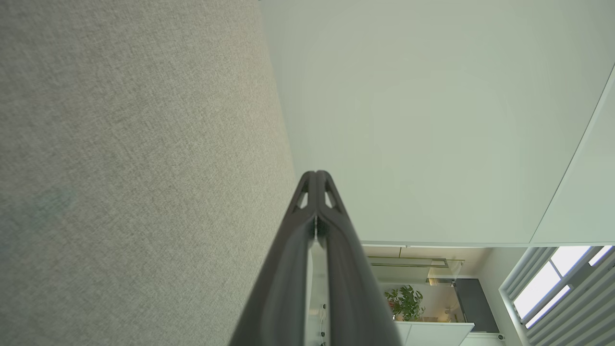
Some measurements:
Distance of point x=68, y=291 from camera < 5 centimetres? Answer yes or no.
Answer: no
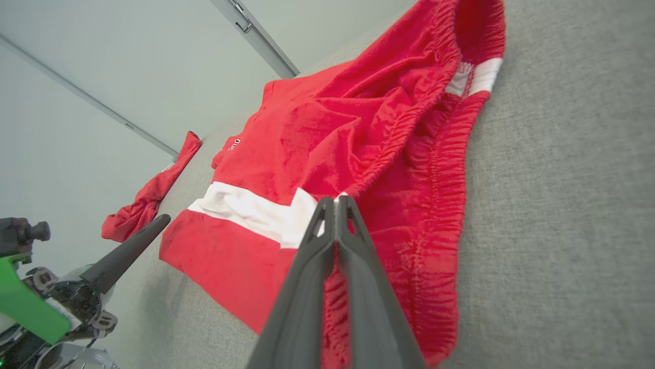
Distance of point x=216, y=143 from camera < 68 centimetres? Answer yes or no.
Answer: yes
